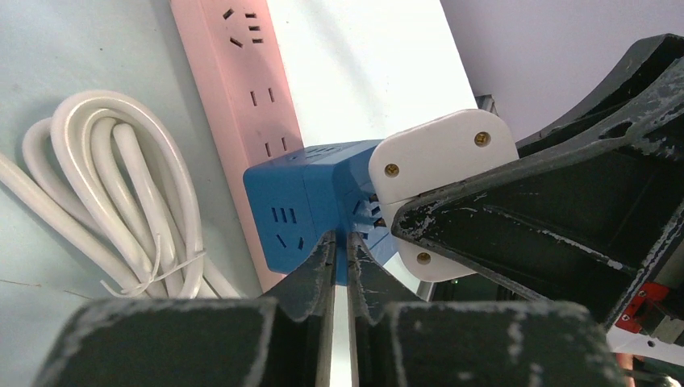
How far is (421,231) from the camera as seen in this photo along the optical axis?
13.5cm

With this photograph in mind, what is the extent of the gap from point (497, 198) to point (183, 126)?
157mm

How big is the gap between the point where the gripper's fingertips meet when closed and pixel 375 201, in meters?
0.029

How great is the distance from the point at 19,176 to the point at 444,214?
16.0 cm

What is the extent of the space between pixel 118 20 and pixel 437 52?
13.61 inches

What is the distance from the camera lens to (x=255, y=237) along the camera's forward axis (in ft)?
0.645

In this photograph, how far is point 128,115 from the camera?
144 millimetres

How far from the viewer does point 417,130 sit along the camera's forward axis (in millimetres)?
133

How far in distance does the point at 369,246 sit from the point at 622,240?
0.314ft

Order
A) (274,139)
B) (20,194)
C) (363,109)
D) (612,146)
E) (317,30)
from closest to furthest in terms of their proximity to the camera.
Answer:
(612,146)
(20,194)
(274,139)
(317,30)
(363,109)

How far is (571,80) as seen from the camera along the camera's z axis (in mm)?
483

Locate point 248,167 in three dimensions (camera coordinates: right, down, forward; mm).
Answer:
(-49, -14, 179)

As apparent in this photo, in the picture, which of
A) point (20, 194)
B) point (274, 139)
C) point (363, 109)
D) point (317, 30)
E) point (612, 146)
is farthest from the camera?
point (363, 109)

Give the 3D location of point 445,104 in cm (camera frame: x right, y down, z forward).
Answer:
(12.6, -11.2, 43.2)

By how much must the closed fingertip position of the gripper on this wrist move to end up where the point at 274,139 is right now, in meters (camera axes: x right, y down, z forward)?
(-0.037, -0.049, 0.041)

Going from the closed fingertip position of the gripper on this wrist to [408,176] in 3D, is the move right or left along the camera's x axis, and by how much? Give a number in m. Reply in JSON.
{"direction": "right", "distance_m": 0.027}

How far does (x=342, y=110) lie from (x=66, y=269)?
0.675ft

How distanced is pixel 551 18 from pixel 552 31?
17mm

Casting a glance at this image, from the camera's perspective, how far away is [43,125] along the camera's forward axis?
0.440 ft

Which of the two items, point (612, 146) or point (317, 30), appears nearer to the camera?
point (612, 146)

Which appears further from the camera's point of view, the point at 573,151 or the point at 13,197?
the point at 13,197

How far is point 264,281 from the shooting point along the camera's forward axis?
0.205m

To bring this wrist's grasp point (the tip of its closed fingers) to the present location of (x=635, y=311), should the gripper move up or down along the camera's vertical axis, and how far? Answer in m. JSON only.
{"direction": "down", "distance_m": 0.020}

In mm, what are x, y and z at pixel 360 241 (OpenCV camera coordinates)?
(6, 17, 126)

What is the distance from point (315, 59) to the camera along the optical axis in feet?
0.847

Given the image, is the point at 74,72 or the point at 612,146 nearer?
the point at 612,146

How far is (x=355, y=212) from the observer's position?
0.156 meters
